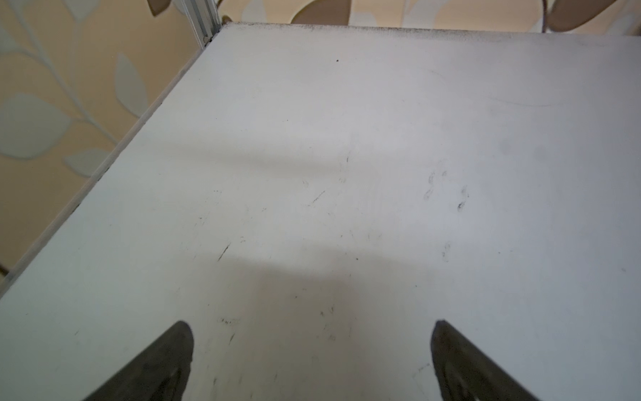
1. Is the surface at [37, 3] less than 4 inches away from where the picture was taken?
No
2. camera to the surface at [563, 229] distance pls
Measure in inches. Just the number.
7.0
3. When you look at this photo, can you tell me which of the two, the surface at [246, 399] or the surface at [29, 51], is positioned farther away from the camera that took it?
surface at [29, 51]
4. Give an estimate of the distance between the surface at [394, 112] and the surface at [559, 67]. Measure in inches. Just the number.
8.1
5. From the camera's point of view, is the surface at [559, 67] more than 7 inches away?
Yes
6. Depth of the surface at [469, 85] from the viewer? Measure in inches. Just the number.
10.6
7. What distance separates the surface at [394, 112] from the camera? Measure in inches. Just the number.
9.8
